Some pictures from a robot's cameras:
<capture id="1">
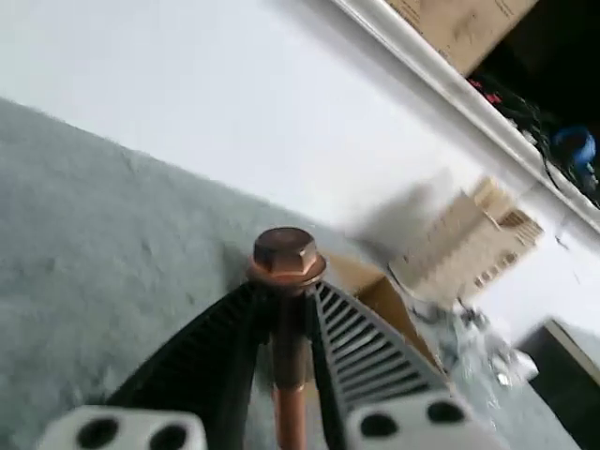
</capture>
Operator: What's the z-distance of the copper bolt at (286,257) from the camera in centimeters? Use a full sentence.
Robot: From the viewpoint of this photo, the copper bolt at (286,257) is 12cm away.
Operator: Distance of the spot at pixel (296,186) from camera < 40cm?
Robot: No
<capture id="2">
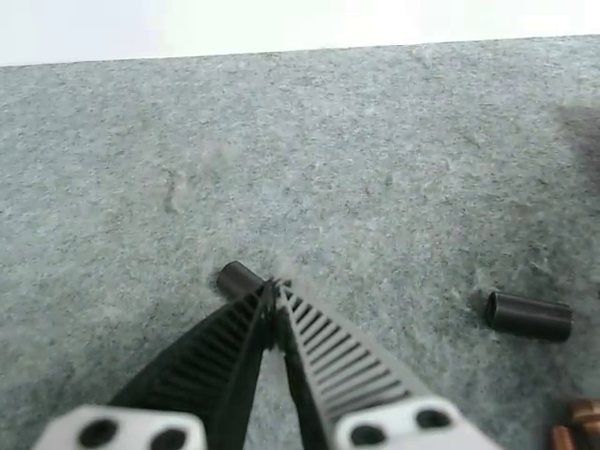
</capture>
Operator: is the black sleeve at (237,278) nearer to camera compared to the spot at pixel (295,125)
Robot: Yes
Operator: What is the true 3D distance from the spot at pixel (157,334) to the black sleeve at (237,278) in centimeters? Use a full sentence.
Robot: The distance from the spot at pixel (157,334) to the black sleeve at (237,278) is 5cm.
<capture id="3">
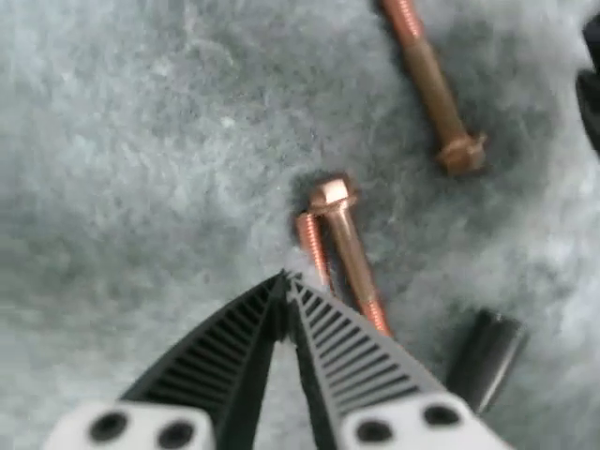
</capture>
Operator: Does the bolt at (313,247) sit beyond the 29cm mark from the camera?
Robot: No
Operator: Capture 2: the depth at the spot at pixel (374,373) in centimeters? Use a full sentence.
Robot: The estimated depth of the spot at pixel (374,373) from the camera is 9cm.
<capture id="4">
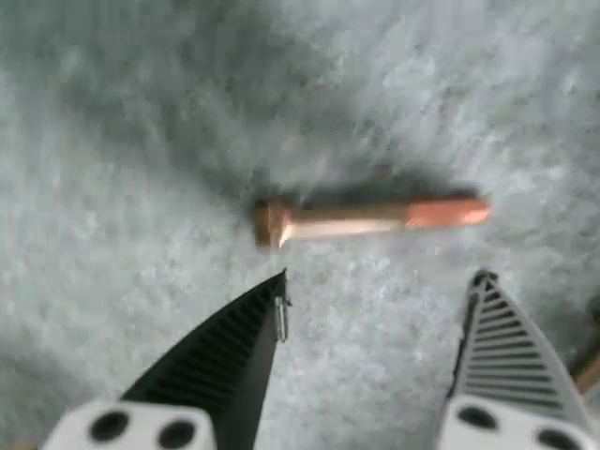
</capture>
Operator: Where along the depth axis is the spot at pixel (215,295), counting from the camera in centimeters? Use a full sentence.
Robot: The camera is separated from the spot at pixel (215,295) by 15cm.
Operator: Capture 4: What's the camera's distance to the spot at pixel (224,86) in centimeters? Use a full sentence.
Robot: The camera is separated from the spot at pixel (224,86) by 12cm.
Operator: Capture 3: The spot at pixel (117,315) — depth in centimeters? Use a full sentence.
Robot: Along the camera's viewing axis, the spot at pixel (117,315) is 16cm out.
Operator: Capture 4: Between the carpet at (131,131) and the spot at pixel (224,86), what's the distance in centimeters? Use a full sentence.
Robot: Measured in 3D, the distance from the carpet at (131,131) to the spot at pixel (224,86) is 3cm.
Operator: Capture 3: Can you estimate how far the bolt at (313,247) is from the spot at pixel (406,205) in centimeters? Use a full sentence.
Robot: A straight line from the spot at pixel (406,205) to the bolt at (313,247) would be 4cm long.
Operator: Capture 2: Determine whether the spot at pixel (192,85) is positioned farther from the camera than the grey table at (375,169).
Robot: Yes
